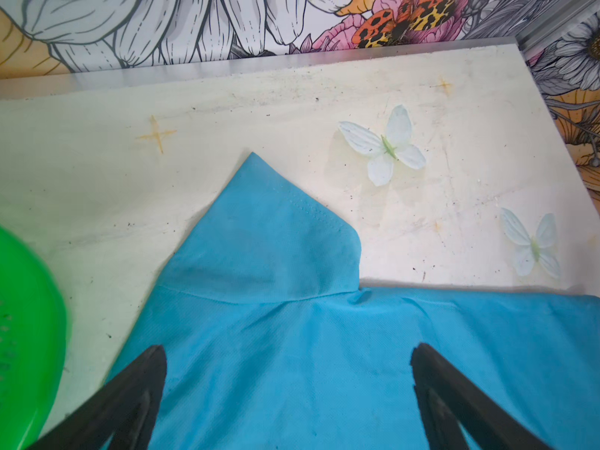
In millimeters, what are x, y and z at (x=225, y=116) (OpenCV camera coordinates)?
(-77, -104, 251)

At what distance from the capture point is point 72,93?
210 millimetres

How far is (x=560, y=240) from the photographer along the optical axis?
0.370 m

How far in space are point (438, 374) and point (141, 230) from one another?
222 mm

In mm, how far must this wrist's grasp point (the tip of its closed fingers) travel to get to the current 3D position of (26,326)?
112

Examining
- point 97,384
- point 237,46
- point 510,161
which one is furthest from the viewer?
point 510,161

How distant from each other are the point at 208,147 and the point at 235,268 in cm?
11.2

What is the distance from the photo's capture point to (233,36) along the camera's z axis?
26.1cm

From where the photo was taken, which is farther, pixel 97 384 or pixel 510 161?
pixel 510 161

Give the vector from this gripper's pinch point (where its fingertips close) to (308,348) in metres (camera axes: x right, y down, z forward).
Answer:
(0.012, 0.056, 0.137)

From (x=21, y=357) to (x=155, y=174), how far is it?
6.01 inches

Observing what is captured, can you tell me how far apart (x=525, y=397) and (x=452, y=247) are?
16.9 cm

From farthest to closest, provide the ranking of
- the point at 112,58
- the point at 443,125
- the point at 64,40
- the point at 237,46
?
the point at 443,125 > the point at 237,46 > the point at 112,58 > the point at 64,40

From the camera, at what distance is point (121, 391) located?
0.235 ft

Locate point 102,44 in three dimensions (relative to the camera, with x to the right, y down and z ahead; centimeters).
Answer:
(-18.1, -15.5, 21.9)

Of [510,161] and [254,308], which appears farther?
[510,161]

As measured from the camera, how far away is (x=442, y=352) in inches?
10.88

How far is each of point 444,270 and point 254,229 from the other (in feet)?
0.734

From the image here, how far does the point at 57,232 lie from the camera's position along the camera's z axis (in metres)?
0.190

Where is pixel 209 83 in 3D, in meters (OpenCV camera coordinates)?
(-0.094, -0.136, 0.251)

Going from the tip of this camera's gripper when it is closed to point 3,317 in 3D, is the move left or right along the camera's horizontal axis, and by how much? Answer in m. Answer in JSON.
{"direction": "left", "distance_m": 0.120}

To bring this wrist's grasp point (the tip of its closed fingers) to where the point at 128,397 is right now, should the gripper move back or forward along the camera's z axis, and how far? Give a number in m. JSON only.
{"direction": "back", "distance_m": 0.022}

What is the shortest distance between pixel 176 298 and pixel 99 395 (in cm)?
14.3

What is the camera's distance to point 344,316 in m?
0.249

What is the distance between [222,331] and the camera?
0.212 metres

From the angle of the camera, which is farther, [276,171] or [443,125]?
[443,125]

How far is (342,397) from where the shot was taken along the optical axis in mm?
235
